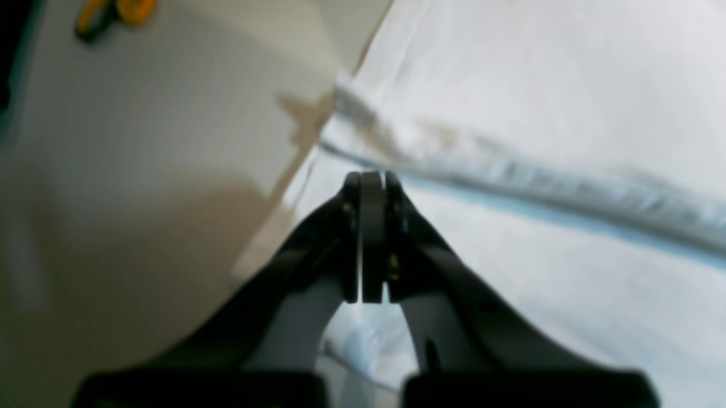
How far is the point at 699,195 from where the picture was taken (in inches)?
6.39

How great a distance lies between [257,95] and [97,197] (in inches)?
5.00

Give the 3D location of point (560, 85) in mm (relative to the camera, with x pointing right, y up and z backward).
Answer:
(127, 81, -204)

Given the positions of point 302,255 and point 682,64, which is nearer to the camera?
point 302,255

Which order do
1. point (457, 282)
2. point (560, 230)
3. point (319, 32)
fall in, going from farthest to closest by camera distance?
point (319, 32) → point (560, 230) → point (457, 282)

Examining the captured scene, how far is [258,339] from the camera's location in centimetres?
5.4

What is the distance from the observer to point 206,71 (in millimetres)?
236

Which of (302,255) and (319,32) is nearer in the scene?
(302,255)

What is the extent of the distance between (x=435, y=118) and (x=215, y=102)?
0.158m

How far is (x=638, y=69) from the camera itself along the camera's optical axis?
0.202 metres

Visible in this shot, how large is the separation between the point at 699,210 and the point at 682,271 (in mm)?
37

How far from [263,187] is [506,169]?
151mm

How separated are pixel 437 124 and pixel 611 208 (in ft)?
0.359

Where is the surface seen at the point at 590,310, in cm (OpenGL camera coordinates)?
(10.7, -5.0, -14.7)

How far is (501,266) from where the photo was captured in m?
0.162

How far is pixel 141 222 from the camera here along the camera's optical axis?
0.643ft

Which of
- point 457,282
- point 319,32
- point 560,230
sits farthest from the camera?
point 319,32

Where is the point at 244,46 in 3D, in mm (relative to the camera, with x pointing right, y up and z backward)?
(-98, 128, -242)

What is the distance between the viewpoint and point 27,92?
0.240 meters

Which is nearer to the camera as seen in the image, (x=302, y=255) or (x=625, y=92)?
(x=302, y=255)

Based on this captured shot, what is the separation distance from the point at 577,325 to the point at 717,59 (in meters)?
0.209

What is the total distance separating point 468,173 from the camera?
186 mm

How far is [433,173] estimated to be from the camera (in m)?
0.190
